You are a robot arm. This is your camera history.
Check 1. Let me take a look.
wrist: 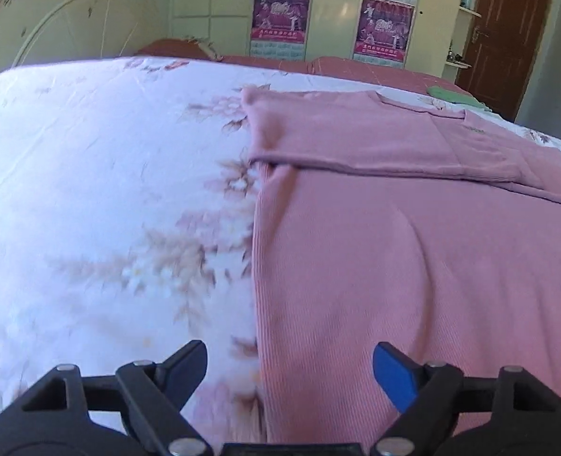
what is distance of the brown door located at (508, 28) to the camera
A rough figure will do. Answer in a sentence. In camera coordinates, the brown door located at (508, 28) has a depth of 2365 mm.
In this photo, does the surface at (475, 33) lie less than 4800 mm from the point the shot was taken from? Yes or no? Yes.
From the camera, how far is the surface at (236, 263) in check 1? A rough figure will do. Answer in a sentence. The range from the camera to the surface at (236, 263) in check 1 is 225 mm.
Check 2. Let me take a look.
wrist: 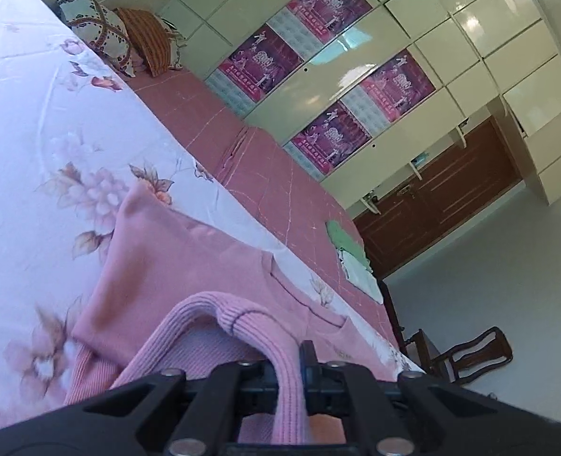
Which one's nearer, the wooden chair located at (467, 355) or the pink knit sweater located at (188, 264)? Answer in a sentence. Between the pink knit sweater located at (188, 264) and the wooden chair located at (467, 355), the nearer to the camera turns out to be the pink knit sweater.
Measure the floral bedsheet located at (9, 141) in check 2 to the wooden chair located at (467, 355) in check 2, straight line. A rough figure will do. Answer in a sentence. In the real scene, the floral bedsheet located at (9, 141) in check 2 and the wooden chair located at (467, 355) in check 2 are separated by 2953 mm, point to point.
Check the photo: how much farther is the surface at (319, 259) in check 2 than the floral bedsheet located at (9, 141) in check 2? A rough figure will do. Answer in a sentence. The camera's distance to the surface at (319, 259) in check 2 is greater than its distance to the floral bedsheet located at (9, 141) in check 2 by 1100 mm.
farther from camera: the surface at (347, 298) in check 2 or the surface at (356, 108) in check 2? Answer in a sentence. Comparing the surface at (347, 298) in check 2 with the surface at (356, 108) in check 2, the object at greater depth is the surface at (356, 108) in check 2.
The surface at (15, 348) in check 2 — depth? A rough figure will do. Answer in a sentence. The camera sees the surface at (15, 348) in check 2 at a depth of 161 mm.
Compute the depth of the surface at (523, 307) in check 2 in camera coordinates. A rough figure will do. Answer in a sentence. The surface at (523, 307) in check 2 sits 2311 mm from the camera.
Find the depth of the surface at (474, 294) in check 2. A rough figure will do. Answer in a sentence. The depth of the surface at (474, 294) in check 2 is 2790 mm.
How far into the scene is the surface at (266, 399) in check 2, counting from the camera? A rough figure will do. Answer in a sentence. The camera sees the surface at (266, 399) in check 2 at a depth of 97 mm.
